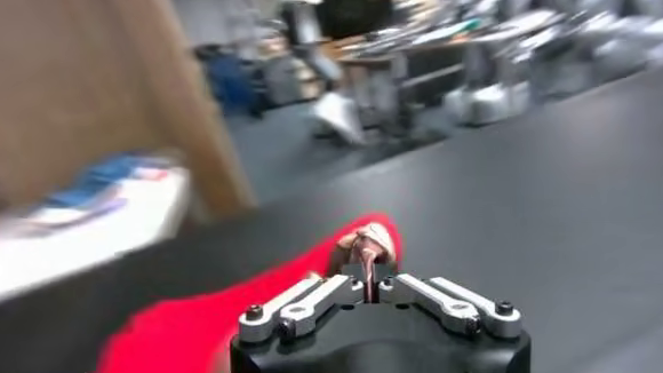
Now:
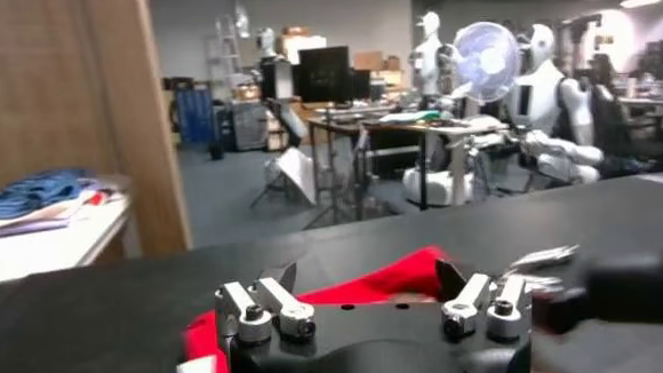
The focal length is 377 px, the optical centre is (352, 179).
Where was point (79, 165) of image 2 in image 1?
[133, 145]
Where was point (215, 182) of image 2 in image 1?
[262, 141]
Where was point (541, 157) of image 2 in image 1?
[601, 48]
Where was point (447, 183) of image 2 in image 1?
[498, 98]
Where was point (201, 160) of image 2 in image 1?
[244, 123]
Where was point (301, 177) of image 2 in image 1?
[344, 121]
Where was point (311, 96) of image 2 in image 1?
[340, 33]
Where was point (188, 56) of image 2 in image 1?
[208, 20]
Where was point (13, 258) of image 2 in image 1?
[96, 240]
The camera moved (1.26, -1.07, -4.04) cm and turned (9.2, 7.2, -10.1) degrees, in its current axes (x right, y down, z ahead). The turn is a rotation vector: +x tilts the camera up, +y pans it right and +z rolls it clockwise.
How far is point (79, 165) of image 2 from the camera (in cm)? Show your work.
Same point in image 1: (133, 145)
Lens distortion: small
Corrected for the turn = (133, 145) rotated by (-9.2, -7.2, 10.1) degrees = (72, 160)
Shift in x = 72 - 79 = -7 px, too small to triangulate
Estimated depth ≈ 120.4 cm
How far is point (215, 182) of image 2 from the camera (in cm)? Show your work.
Same point in image 1: (262, 141)
Lens distortion: small
Corrected for the turn = (262, 141) rotated by (-9.2, -7.2, 10.1) degrees = (214, 181)
Shift in x = 214 - 215 = -1 px, too small to triangulate
Estimated depth ≈ 427.0 cm
